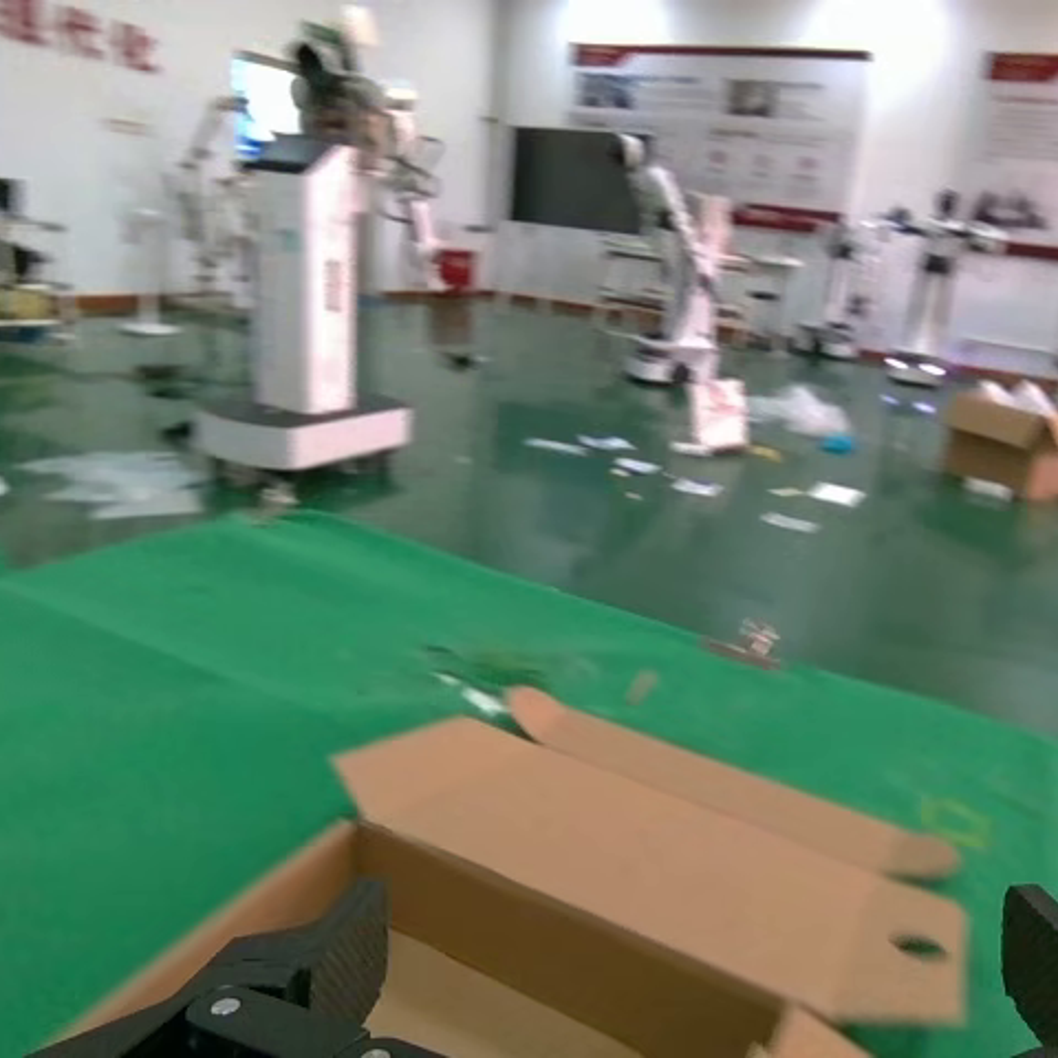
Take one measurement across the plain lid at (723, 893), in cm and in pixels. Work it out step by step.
True size ~ 32.2 cm
Edge pixels: (358, 750), (961, 987)
Size in the image = sqrt((961 - 358)**2 + (987 - 750)**2) = 648 px
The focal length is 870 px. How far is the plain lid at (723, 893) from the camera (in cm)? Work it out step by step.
Depth = focal length * true size / size in the image = 870 * 32.2 / 648 = 43.2 cm
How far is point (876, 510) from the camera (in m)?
3.70
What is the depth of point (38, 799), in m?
0.47
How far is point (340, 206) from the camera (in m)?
2.79
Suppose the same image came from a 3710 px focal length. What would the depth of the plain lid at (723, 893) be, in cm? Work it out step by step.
Depth = focal length * true size / size in the image = 3710 * 32.2 / 648 = 184.4 cm
